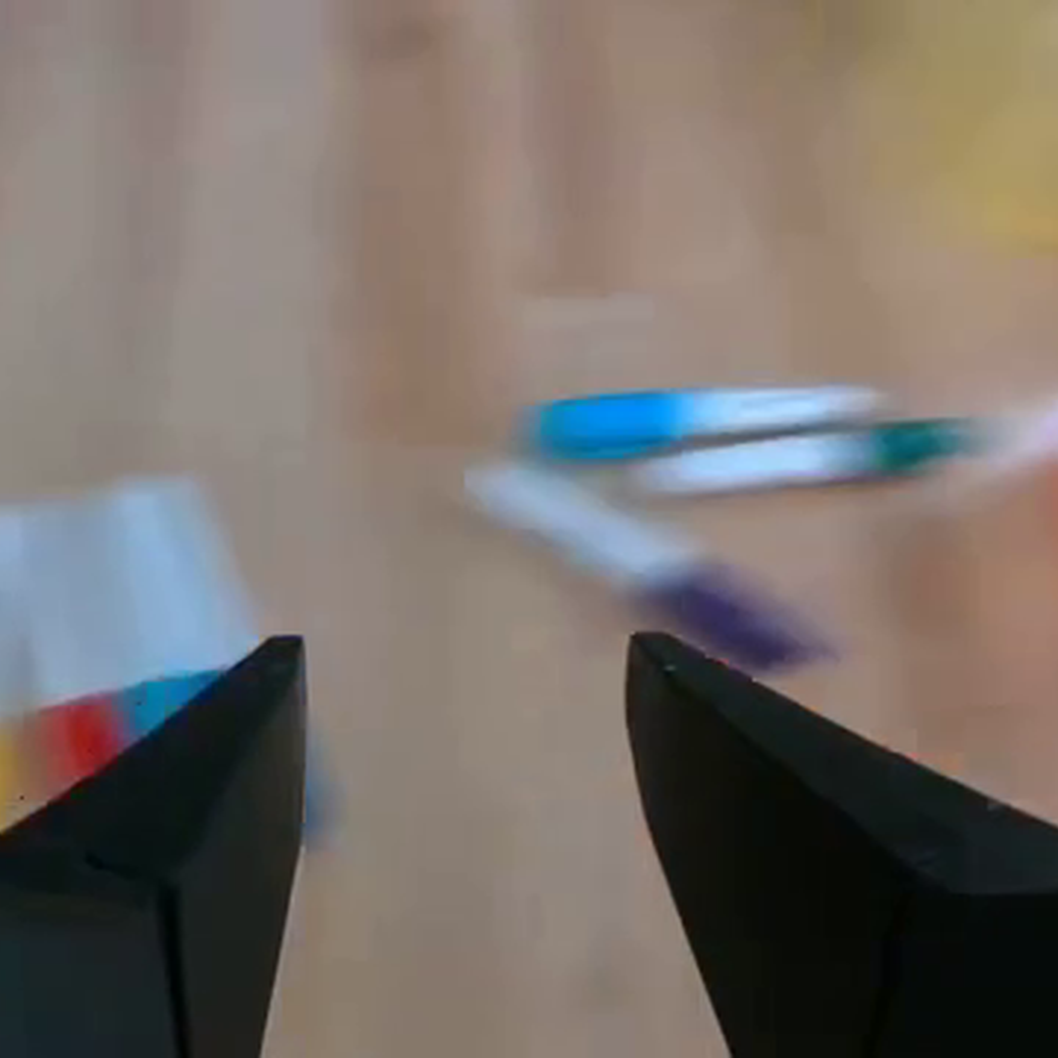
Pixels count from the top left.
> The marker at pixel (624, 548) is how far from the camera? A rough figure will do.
226 mm
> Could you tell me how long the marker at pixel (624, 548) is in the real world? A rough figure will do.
87 mm
